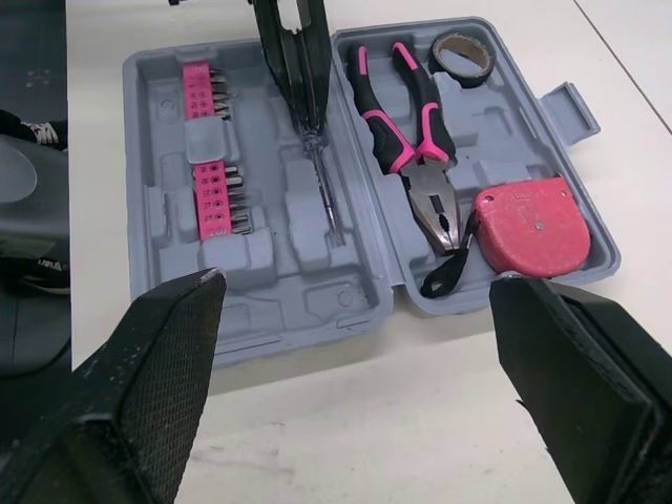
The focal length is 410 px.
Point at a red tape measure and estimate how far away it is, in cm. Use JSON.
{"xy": [529, 227], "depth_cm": 21.3}
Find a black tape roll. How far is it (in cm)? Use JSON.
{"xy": [462, 55], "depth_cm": 27.4}
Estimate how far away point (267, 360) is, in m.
0.194
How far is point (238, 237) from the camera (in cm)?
20.3
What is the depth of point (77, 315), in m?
0.201
